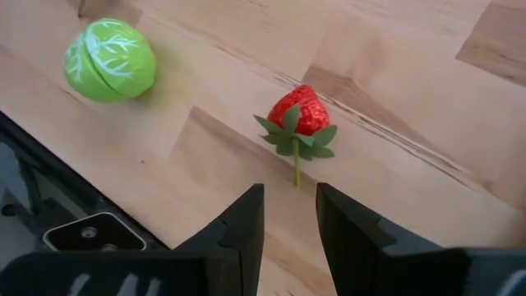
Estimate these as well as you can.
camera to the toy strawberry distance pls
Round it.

about 12 centimeters

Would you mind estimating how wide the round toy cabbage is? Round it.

about 5 centimeters

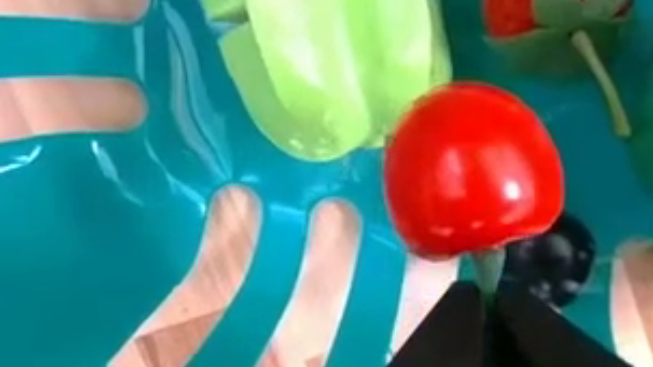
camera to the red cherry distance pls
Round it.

about 10 centimeters

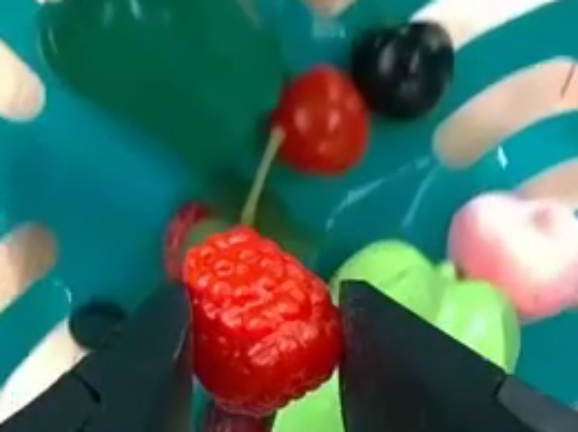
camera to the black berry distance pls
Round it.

about 17 centimeters

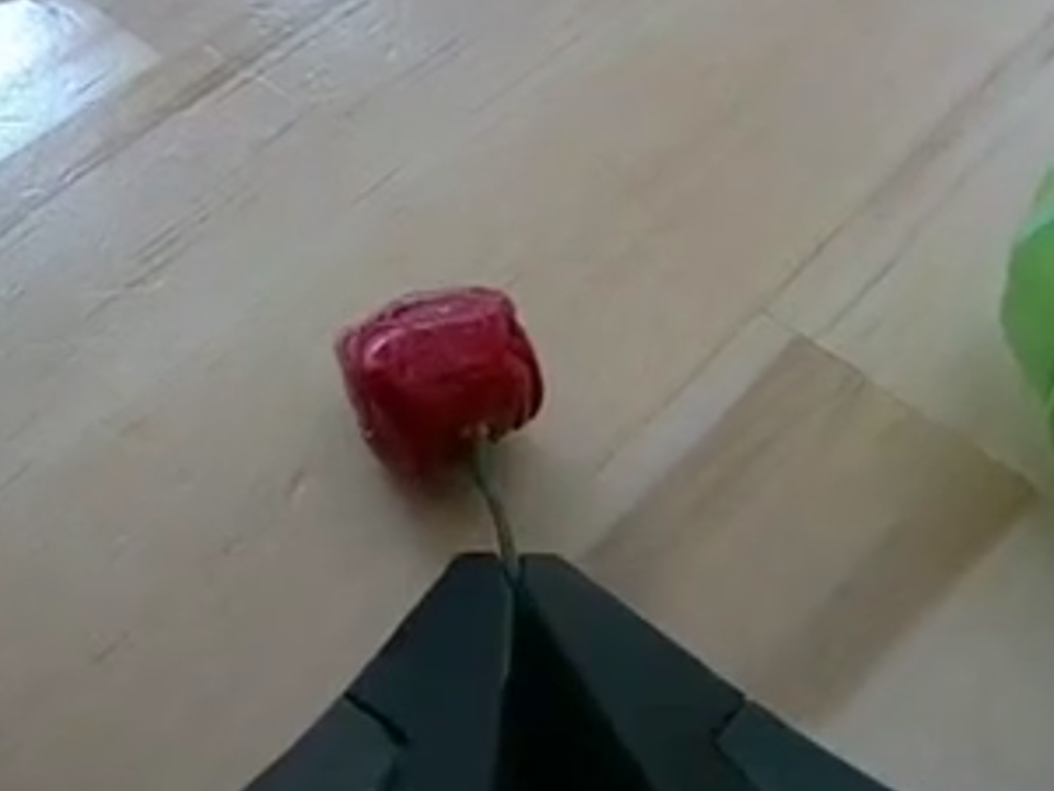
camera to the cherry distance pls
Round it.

about 11 centimeters

